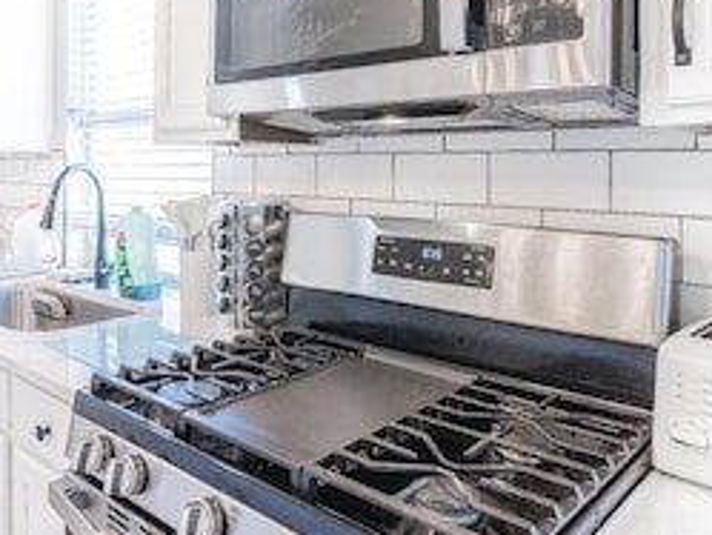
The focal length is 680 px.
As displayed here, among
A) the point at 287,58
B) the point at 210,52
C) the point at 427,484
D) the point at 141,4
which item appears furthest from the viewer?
the point at 141,4

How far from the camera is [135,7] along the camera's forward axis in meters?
2.21

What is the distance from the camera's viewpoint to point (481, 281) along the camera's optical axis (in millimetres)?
1355

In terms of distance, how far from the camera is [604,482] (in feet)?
3.26

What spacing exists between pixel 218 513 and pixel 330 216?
29.9 inches

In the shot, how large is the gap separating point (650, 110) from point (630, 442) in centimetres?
47

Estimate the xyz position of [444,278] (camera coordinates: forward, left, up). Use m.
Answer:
(1.40, -0.15, -0.01)

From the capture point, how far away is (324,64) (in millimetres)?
1157

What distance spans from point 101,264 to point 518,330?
1449 millimetres

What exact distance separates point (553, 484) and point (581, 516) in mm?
45

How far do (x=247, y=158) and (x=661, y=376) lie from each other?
3.81ft

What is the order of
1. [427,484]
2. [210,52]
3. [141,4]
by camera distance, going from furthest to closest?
[141,4] → [210,52] → [427,484]

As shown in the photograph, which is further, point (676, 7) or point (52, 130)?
point (52, 130)

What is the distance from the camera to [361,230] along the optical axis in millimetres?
1494

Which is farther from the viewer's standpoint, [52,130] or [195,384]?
[52,130]

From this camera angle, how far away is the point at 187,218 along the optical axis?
165cm

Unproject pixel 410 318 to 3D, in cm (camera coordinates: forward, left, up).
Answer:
(149, -9, -9)

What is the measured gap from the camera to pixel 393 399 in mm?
1259

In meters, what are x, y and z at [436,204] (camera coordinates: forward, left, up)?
(1.54, -0.15, 0.15)

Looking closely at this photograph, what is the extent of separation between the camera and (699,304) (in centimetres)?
128

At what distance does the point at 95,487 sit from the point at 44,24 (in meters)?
1.99

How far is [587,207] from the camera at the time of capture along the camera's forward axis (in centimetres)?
135

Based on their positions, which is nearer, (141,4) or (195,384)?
(195,384)
